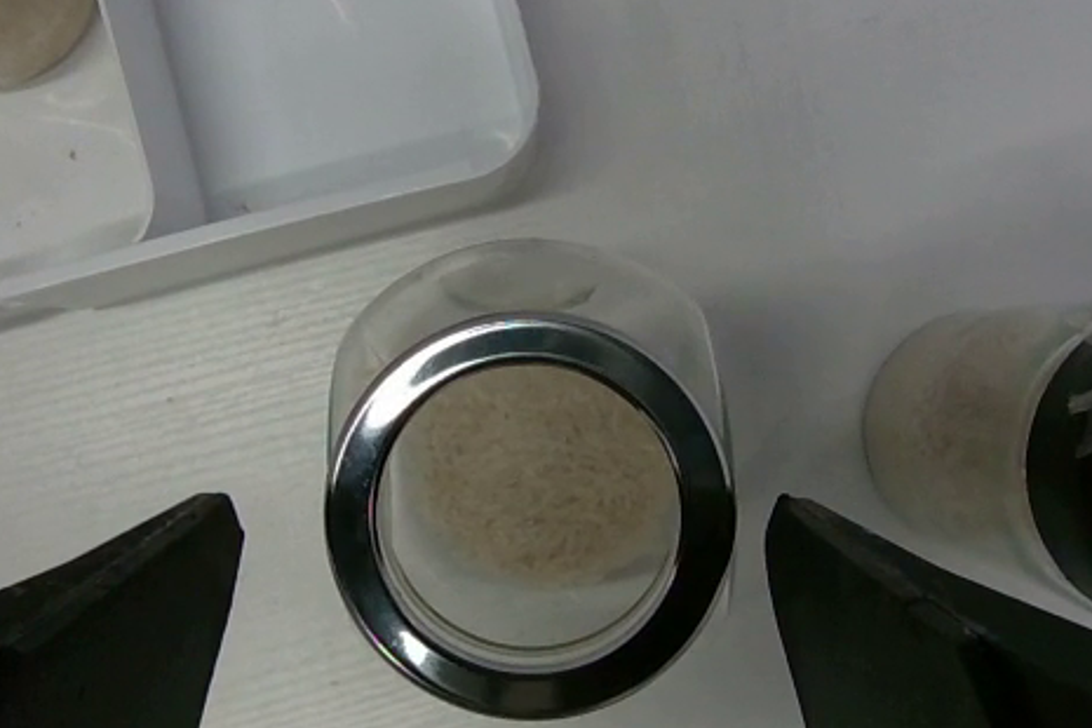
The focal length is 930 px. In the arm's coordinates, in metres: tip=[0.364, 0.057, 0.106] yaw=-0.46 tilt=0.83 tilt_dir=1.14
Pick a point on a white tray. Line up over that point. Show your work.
White tray: pixel (304, 78)
Going straight down, the gripper lands at: (514, 452)
Offset right in the picture ≈ -0.056 m
Offset up in the picture ≈ 0.103 m
Picture right, in the arm's axes = (cos(yaw), sin(yaw)) = (cos(-0.46), sin(-0.46)) = (0.896, -0.444)
Picture up, in the arm's axes = (-sin(yaw), cos(yaw)) = (0.444, 0.896)
Move = offset right · picture right + offset up · picture up = -0.056 · (0.896, -0.444) + 0.103 · (0.444, 0.896) = (-0.004, 0.117) m
Target = tip + move = (0.364, 0.057) + (-0.004, 0.117) = (0.360, 0.174) m
Distance to move = √((-0.004)² + 0.117²) = 0.117 m
Lined up to begin with (within 0.02 m)? 0.117 ≥ 0.02, so no
